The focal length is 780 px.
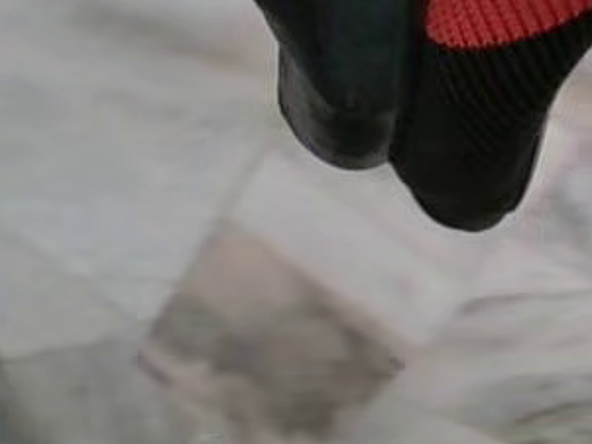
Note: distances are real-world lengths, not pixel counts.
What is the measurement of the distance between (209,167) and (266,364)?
295 mm

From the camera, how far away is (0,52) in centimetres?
84.9

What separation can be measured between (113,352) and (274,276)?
266 millimetres

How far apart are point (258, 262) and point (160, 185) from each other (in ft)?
0.46

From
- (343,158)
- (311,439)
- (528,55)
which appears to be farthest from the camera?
(311,439)

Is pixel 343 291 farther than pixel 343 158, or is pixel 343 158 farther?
pixel 343 291

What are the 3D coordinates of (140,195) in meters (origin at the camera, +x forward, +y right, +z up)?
(0.904, -0.168, 0.030)

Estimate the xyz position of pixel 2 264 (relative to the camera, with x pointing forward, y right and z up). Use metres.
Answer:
(0.995, -0.344, -0.049)

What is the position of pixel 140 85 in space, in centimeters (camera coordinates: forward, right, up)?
(83.4, -15.6, 14.0)

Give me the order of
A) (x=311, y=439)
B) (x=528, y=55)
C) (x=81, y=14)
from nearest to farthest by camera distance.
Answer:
(x=528, y=55)
(x=81, y=14)
(x=311, y=439)

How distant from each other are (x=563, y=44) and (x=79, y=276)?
0.97 metres

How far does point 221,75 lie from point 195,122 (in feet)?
0.20

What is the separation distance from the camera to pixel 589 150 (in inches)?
30.79

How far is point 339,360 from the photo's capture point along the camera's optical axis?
3.297 ft

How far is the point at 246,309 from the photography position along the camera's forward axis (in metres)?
0.98

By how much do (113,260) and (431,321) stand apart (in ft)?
1.25

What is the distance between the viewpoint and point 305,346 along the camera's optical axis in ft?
3.28

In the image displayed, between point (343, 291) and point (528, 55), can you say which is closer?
point (528, 55)

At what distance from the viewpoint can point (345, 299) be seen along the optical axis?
939mm

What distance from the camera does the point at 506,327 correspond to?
3.037ft

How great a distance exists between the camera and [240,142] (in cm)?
84.5

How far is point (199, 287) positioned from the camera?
96.5 centimetres

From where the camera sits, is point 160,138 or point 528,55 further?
point 160,138
